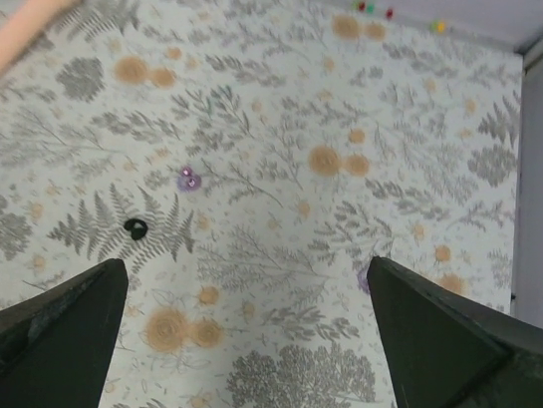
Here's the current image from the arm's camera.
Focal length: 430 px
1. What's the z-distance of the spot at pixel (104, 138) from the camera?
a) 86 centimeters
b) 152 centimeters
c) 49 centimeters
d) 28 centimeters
c)
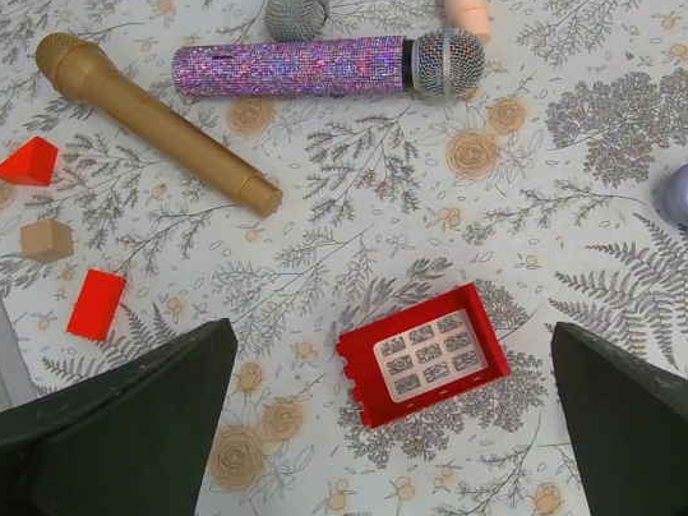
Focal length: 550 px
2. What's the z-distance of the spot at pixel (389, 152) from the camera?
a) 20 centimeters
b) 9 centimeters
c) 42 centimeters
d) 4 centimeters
c)
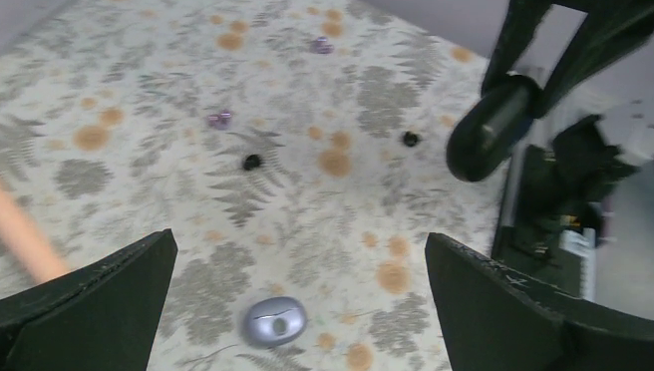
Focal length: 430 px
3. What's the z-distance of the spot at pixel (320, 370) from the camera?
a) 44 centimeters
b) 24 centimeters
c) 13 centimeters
a)
